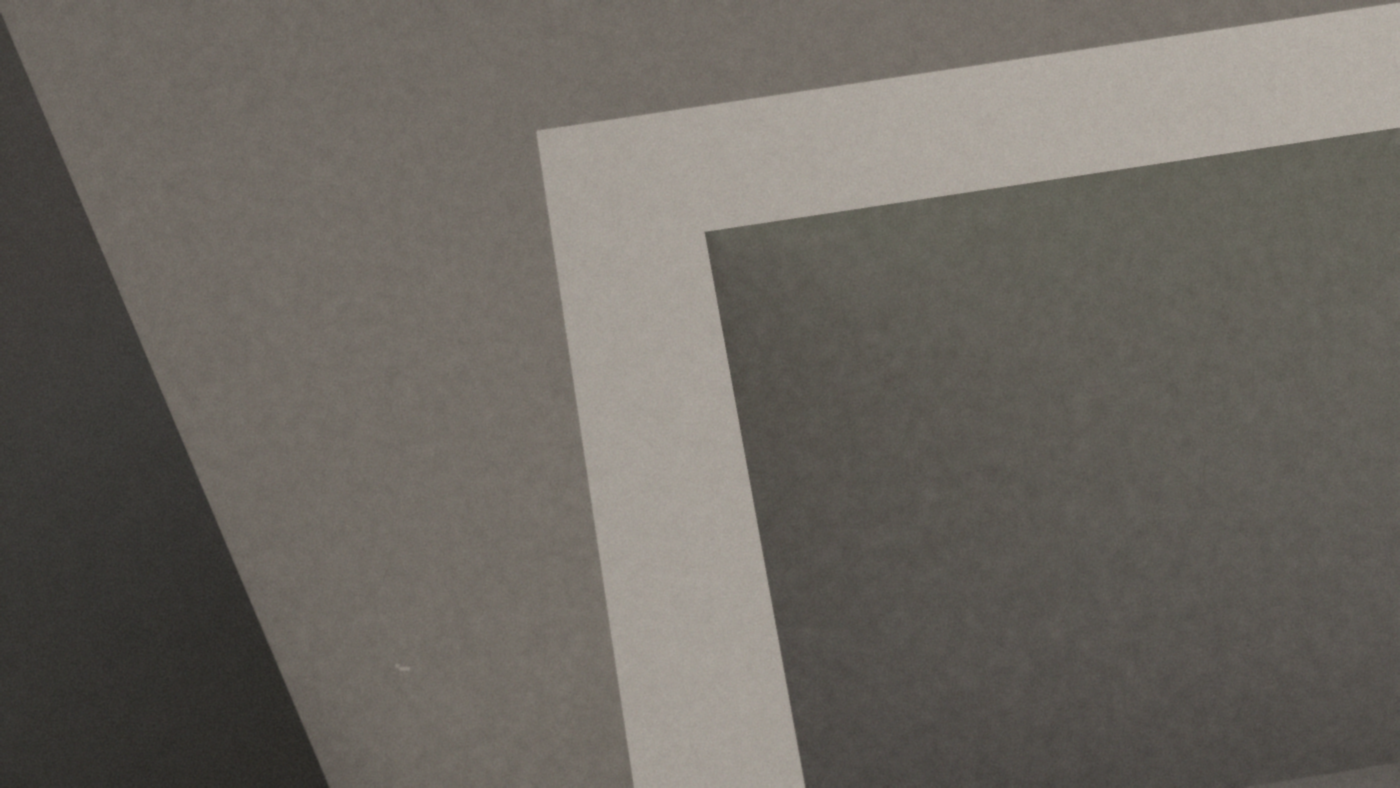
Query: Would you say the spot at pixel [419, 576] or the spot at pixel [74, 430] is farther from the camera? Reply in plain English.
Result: Between the spot at pixel [419, 576] and the spot at pixel [74, 430], the more distant from the lens is the spot at pixel [419, 576].
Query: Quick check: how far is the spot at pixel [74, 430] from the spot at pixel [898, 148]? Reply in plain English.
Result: The estimated distance from the spot at pixel [898, 148] to the spot at pixel [74, 430] is 3.4 inches.
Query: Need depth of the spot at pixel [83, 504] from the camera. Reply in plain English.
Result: The scene depth at the spot at pixel [83, 504] is 11.4 inches.
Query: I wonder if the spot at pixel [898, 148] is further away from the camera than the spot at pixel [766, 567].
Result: No.
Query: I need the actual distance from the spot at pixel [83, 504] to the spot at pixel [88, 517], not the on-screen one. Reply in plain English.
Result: distance from the spot at pixel [83, 504] to the spot at pixel [88, 517] is roughly 0.1 inches
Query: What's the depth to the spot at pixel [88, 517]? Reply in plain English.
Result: From where the picture was taken, the spot at pixel [88, 517] is about 11.5 inches away.
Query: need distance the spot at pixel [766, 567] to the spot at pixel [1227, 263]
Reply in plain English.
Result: distance from the spot at pixel [766, 567] to the spot at pixel [1227, 263] is roughly 2.7 inches
